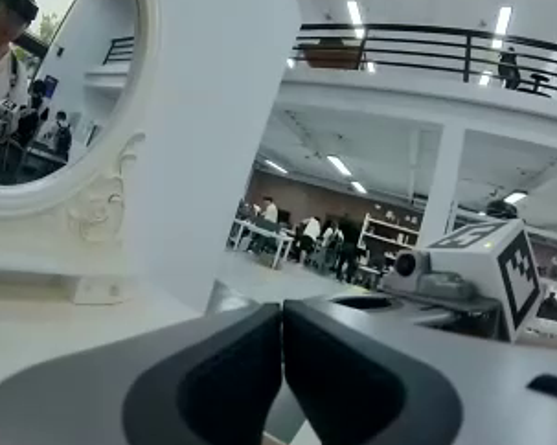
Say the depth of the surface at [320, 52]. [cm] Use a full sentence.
The distance between the lens and the surface at [320, 52] is 296.8 cm.

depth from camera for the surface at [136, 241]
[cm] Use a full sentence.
In this image, the depth of the surface at [136, 241] is roughly 76.1 cm.

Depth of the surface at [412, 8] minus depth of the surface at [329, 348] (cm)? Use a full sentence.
The difference in camera distance, the surface at [412, 8] minus the surface at [329, 348], is 293.1 cm.

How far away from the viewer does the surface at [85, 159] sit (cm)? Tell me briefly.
The depth of the surface at [85, 159] is 55.4 cm.

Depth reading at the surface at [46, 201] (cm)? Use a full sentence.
Measured from the camera, the surface at [46, 201] is 49.6 cm away.

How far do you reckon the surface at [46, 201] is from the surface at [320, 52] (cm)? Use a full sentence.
From the surface at [46, 201] to the surface at [320, 52] it is 336.5 cm.

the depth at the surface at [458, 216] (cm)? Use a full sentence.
Judging by eye, the surface at [458, 216] is 245.0 cm from the camera.

